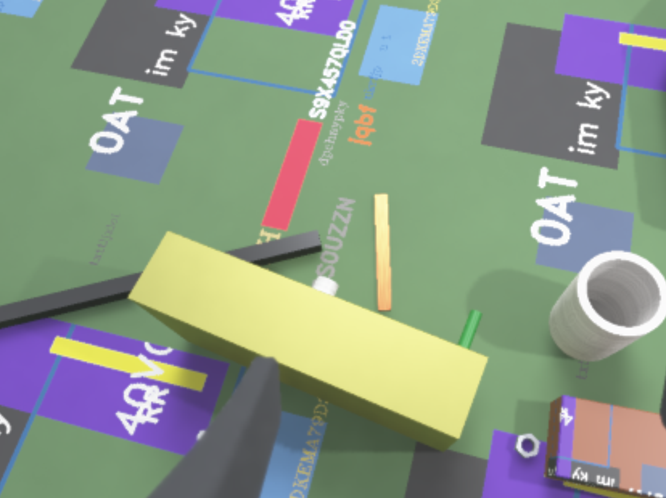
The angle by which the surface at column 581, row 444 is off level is 0°.
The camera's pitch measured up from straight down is 24°.
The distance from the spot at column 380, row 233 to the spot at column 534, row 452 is 0.177 m.
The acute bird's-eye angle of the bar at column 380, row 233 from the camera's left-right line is 90°.
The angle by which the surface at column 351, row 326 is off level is 0°.
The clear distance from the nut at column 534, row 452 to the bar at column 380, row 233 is 0.114 m.
